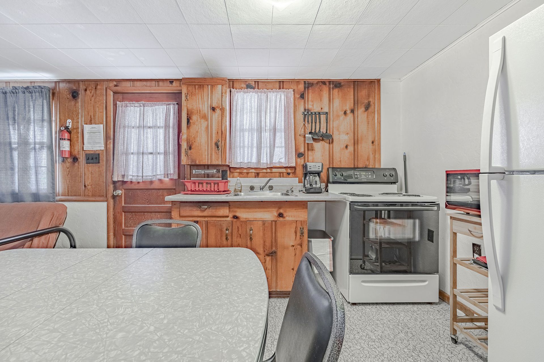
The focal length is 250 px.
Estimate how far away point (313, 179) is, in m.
2.68
